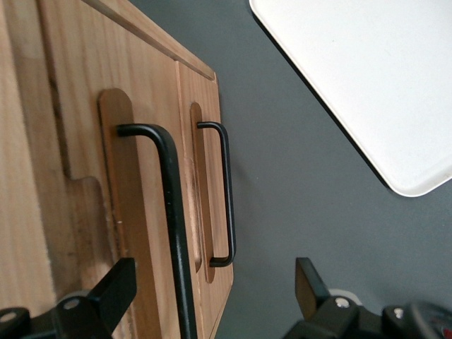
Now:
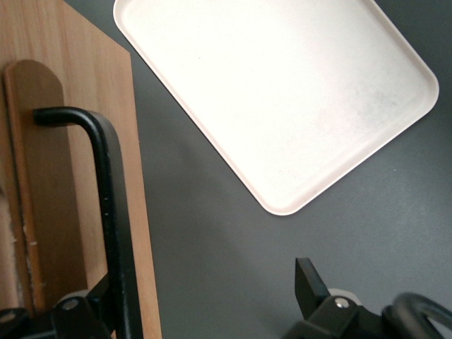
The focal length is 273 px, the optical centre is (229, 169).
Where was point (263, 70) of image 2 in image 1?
[401, 53]
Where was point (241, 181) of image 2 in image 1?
[368, 163]
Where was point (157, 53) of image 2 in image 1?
[291, 37]
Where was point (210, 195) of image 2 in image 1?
[336, 176]
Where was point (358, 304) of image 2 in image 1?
on the gripper
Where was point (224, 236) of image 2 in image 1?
[347, 215]
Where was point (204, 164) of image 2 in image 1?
[332, 146]
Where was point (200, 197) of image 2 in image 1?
[325, 177]
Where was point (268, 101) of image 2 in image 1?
[404, 84]
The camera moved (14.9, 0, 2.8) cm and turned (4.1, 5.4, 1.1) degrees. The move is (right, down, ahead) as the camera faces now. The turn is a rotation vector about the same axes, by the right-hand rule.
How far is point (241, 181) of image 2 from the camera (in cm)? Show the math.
Same point in image 1: (368, 163)
Lens distortion: small
Corrected for the turn = (368, 163) rotated by (-4.1, -5.4, -1.1) degrees = (337, 180)
Disparity in x = 337 − 241 = 96 px
Pixels from centre = 337 − 229 = 108 px
Depth = (focal length × move right − pixels from centre × move ahead) / disparity = (273 × 14.9 − 108 × 2.8) / 96 = (4067.7 − 302.4) / 96 = 3765.3 / 96 = 39.2 cm
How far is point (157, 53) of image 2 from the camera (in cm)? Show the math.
Same point in image 1: (291, 37)
Lens distortion: small
Corrected for the turn = (291, 37) rotated by (-4.1, -5.4, -1.1) degrees = (261, 61)
Disparity in x = 261 − 157 = 104 px
Pixels from centre = 261 − 229 = 32 px
Depth = (focal length × move right − pixels from centre × move ahead) / disparity = (273 × 14.9 − 32 × 2.8) / 104 = (4067.7 − 89.6) / 104 = 3978.1 / 104 = 38.3 cm
